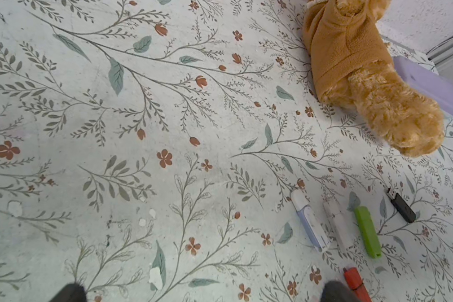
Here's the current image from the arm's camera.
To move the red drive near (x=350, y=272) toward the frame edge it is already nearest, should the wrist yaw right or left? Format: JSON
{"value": "left"}
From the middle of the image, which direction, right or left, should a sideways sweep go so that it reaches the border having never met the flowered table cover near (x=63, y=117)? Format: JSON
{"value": "right"}
